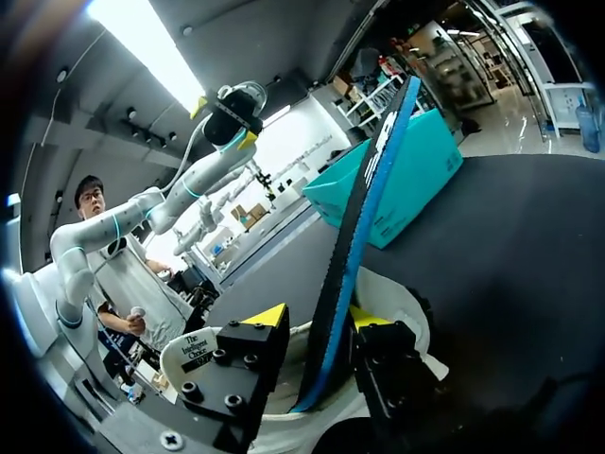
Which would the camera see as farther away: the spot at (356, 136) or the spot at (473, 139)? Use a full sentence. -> In terms of distance to the camera, between the spot at (356, 136) and the spot at (473, 139) the larger belongs to the spot at (356, 136).
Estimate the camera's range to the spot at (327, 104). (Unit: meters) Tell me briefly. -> The camera depth at the spot at (327, 104) is 4.33 m.
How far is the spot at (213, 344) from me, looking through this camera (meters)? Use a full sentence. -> The distance between the lens and the spot at (213, 344) is 0.11 m.
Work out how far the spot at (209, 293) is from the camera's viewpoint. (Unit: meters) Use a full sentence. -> The distance between the lens and the spot at (209, 293) is 2.15 m.
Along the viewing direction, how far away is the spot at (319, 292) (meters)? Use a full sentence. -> The spot at (319, 292) appears at a camera distance of 0.36 m.
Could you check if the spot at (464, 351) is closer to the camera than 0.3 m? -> Yes.
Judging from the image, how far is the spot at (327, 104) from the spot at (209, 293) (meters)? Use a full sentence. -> distance from the spot at (327, 104) to the spot at (209, 293) is roughly 4.87 m
